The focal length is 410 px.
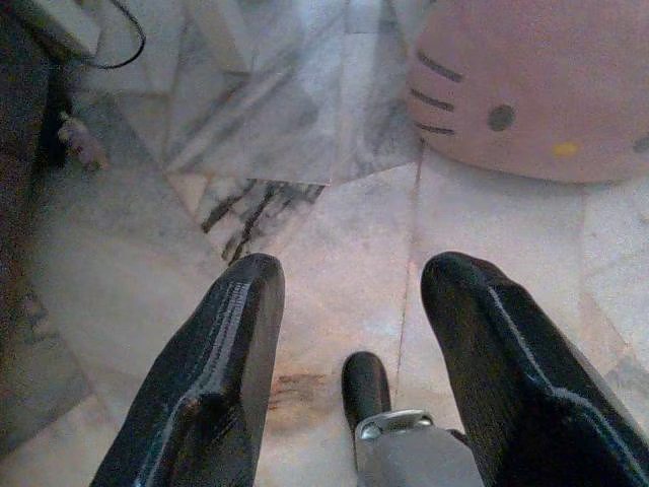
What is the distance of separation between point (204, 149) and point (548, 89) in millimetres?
533

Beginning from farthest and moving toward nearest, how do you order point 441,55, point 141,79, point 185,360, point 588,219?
point 141,79
point 588,219
point 441,55
point 185,360

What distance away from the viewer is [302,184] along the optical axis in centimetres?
69.7

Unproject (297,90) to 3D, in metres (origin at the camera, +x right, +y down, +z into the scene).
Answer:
(-0.053, -0.265, 0.725)

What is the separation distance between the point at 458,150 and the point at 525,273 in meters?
0.220

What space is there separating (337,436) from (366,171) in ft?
1.384

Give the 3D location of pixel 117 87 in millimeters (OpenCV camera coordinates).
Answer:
(-389, -284, 758)

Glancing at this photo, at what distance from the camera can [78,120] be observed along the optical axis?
0.759m

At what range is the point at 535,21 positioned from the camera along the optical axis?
44.5 cm

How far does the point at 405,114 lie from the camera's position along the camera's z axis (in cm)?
70.4

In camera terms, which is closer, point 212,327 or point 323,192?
point 212,327

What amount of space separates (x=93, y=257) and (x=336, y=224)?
0.436 meters

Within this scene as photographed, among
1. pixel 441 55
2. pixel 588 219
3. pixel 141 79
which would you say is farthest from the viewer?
pixel 141 79

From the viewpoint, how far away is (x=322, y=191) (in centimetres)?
69.3

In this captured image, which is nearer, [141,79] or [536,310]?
[536,310]

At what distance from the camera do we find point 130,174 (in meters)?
0.733

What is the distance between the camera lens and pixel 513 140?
56.0 cm

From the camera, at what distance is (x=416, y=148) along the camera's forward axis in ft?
2.269

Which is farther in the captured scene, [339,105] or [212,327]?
[339,105]

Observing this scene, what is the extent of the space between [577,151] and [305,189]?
0.400 meters

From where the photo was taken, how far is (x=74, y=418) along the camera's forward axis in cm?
68.8

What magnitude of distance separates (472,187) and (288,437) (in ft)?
1.613

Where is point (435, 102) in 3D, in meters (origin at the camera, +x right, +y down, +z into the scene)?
(0.150, -0.194, 0.576)
